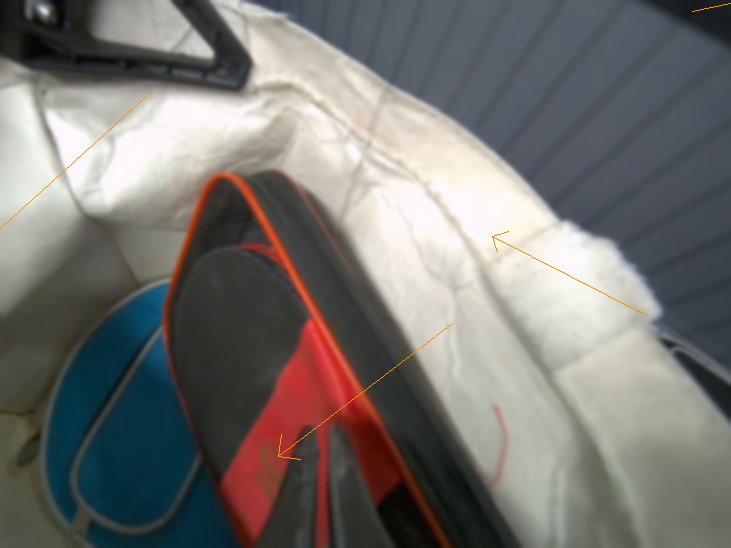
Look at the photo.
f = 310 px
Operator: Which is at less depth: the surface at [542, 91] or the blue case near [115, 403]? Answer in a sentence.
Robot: Of the surface at [542, 91] and the blue case near [115, 403], the shallower in depth is the blue case near [115, 403].
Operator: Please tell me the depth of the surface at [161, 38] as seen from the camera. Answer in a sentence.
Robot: From where the picture was taken, the surface at [161, 38] is about 10.6 centimetres away.
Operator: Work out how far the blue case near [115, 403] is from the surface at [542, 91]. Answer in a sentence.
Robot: The distance separating the blue case near [115, 403] and the surface at [542, 91] is roughly 58.6 centimetres.
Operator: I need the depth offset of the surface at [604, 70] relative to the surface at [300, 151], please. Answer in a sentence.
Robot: The front-to-back separation from the surface at [300, 151] back to the surface at [604, 70] is 25.2 centimetres.
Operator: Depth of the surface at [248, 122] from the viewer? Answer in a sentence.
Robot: The picture puts the surface at [248, 122] at a depth of 13.5 centimetres.
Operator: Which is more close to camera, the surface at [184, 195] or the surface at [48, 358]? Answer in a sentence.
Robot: Comparing how far the surface at [184, 195] and the surface at [48, 358] are from the camera, the nearer is the surface at [184, 195].
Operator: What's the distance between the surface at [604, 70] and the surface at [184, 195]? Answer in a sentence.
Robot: The segment joining the surface at [604, 70] and the surface at [184, 195] has a length of 49.5 centimetres.
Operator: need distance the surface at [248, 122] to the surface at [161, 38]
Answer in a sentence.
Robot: The straight-line distance between the surface at [248, 122] and the surface at [161, 38] is 4.1 centimetres.
